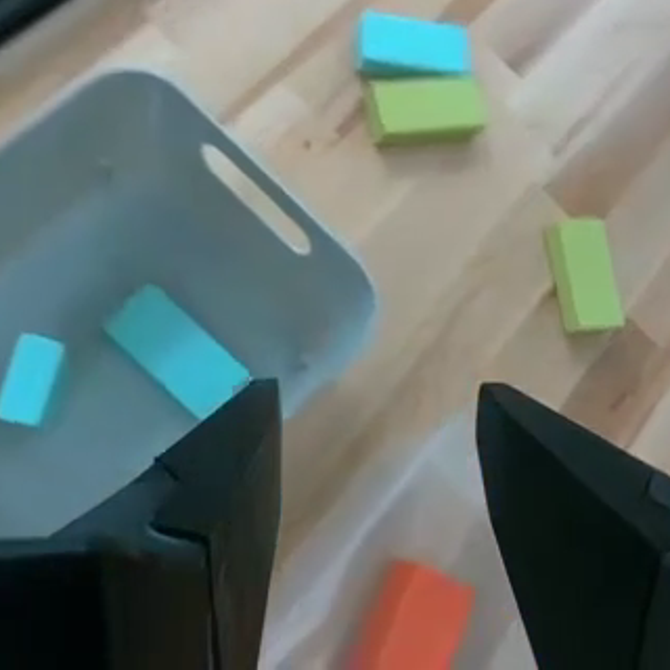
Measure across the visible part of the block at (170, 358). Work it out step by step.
True span ~ 2.9 cm
Opposite edges: (152, 378), (200, 327)
Span in the image = sqrt((200 - 152)**2 + (378 - 327)**2) = 70 px
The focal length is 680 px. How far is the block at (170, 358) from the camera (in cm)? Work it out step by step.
Distance = focal length * true span / span in the image = 680 * 2.9 / 70 = 28.2 cm
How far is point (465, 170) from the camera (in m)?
0.373
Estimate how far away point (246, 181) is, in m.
0.336
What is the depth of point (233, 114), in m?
0.343
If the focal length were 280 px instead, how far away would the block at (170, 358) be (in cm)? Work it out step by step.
Distance = focal length * true span / span in the image = 280 * 2.9 / 70 = 11.6 cm
